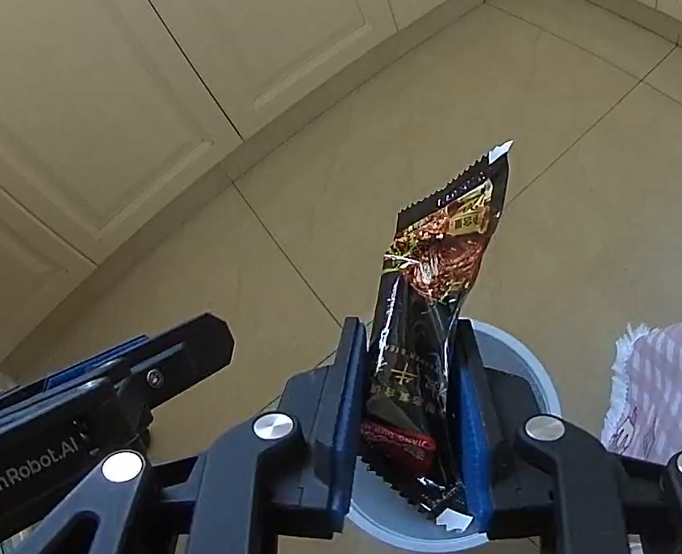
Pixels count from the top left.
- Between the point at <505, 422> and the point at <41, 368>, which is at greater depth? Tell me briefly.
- I'd go with the point at <41, 368>.
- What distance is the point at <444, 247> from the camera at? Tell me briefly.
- Depth: 13.0 centimeters.
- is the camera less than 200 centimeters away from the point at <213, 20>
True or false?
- True.
